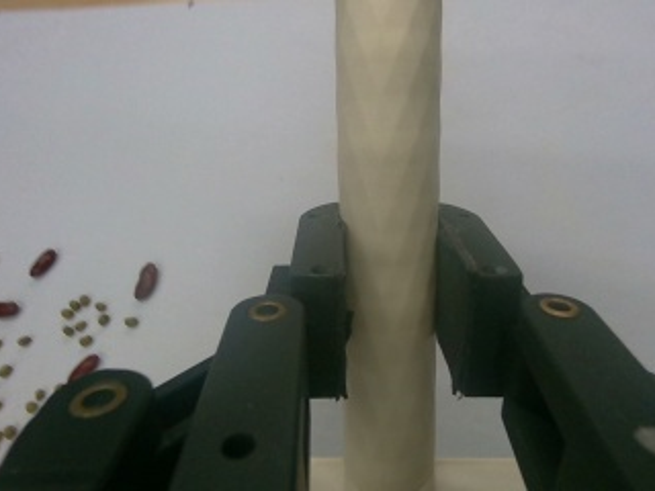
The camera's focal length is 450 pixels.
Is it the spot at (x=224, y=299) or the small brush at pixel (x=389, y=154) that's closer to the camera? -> the small brush at pixel (x=389, y=154)
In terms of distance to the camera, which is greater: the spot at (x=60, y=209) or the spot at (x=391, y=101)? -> the spot at (x=60, y=209)
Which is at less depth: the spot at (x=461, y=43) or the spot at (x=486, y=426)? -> the spot at (x=486, y=426)
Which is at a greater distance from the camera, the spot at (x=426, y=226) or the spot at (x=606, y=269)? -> the spot at (x=606, y=269)
